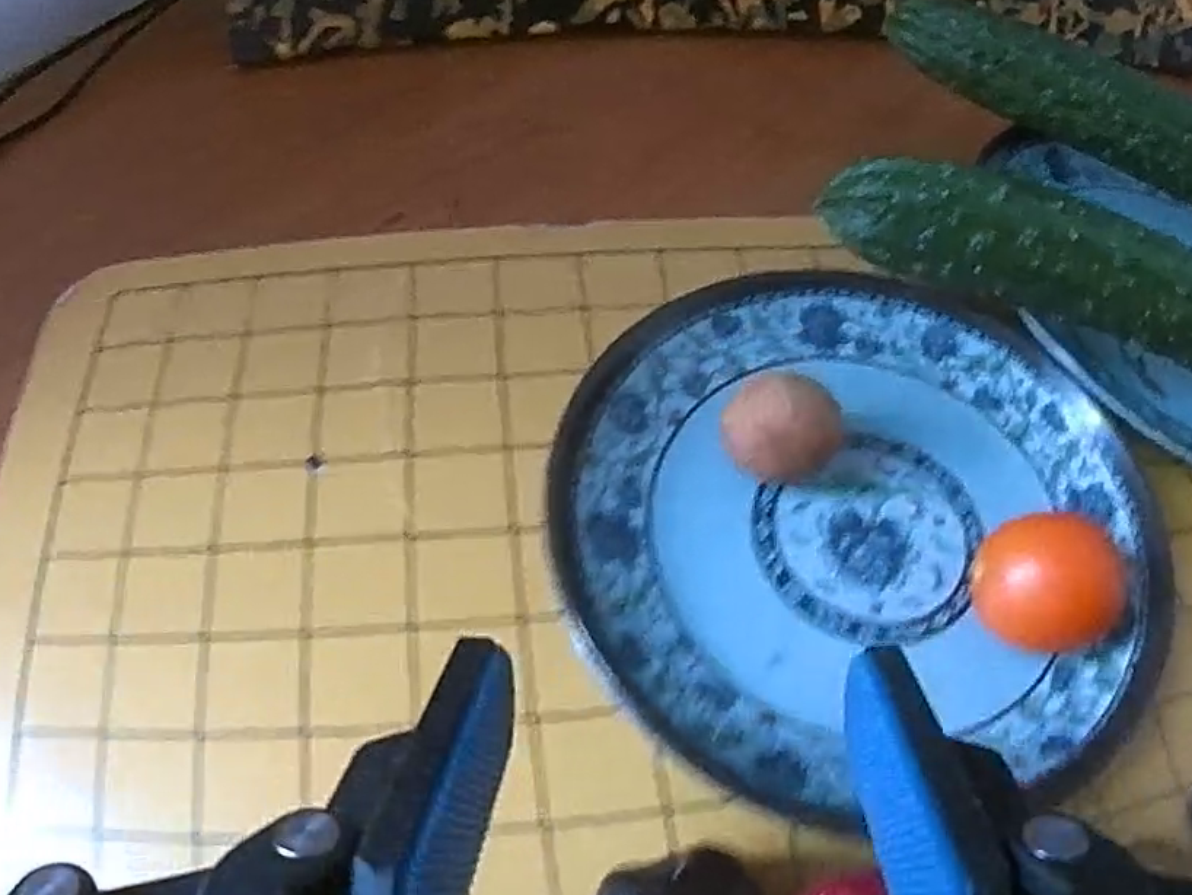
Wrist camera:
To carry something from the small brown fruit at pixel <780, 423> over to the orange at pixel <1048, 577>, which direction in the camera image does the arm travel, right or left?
right
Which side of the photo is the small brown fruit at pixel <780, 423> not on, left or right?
left
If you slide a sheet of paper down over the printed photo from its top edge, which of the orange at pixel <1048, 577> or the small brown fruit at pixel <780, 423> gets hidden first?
the small brown fruit
